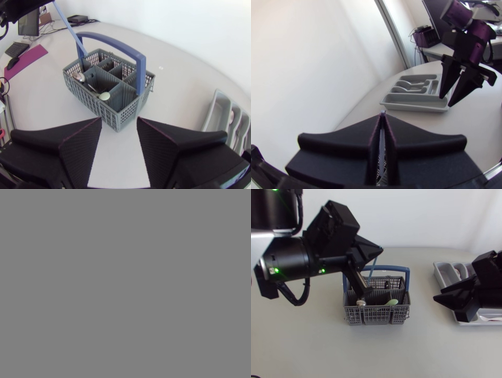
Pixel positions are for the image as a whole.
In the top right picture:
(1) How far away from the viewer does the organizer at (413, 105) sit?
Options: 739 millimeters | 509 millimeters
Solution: 509 millimeters
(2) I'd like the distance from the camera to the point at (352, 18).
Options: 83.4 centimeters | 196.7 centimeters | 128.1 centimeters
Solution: 83.4 centimeters
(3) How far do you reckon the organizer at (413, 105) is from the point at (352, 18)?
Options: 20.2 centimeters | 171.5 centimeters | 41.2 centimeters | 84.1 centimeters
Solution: 84.1 centimeters
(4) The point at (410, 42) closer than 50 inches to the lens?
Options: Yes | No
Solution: No
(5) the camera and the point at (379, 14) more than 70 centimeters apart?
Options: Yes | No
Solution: Yes
